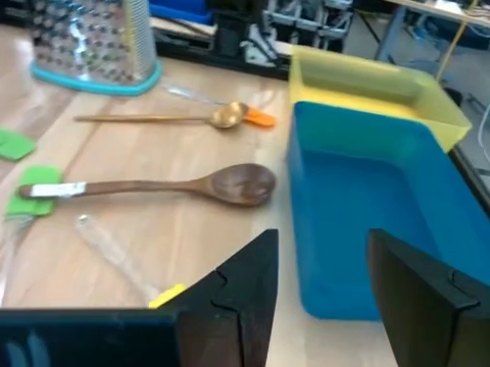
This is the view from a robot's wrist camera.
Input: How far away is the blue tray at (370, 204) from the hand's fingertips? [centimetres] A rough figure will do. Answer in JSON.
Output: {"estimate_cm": 30}
